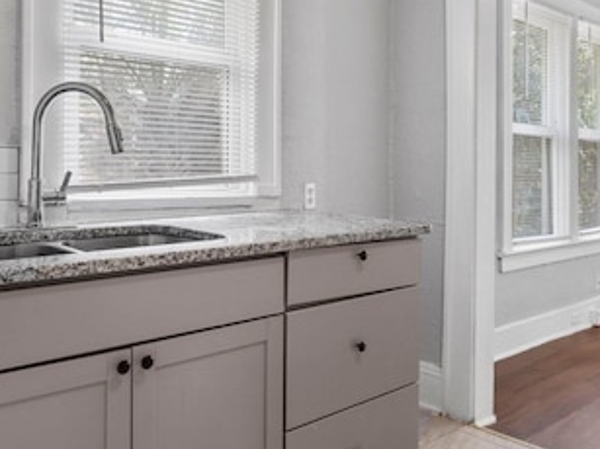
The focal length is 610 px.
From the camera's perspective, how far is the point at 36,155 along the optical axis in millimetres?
1707

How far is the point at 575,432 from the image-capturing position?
281 centimetres

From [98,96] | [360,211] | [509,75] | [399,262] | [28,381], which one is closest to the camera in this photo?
[28,381]

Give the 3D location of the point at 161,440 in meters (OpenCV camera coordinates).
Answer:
(-0.33, 0.50, 1.43)

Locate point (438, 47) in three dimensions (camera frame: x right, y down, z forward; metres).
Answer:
(0.63, -0.83, 2.87)

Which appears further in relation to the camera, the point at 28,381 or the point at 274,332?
the point at 274,332

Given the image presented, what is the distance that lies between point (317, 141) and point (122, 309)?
155cm

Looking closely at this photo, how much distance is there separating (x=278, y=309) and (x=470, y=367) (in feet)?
4.74

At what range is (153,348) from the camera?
1390mm

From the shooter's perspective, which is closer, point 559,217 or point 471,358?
point 471,358

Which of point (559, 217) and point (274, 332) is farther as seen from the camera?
point (559, 217)

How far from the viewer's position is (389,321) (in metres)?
2.04

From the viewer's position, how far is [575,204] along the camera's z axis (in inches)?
176

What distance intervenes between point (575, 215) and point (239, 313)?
3.55 metres

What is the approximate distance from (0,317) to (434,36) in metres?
2.37

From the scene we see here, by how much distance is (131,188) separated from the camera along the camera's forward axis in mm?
2027

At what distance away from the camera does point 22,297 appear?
116cm

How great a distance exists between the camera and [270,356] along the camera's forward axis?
1676mm

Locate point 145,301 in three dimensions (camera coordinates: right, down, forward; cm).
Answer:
(-36, 17, 137)

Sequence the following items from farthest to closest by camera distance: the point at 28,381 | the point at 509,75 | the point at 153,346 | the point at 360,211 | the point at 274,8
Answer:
the point at 509,75 → the point at 360,211 → the point at 274,8 → the point at 153,346 → the point at 28,381

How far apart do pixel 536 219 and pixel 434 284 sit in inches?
63.1

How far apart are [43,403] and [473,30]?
2306mm

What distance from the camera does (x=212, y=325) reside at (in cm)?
152
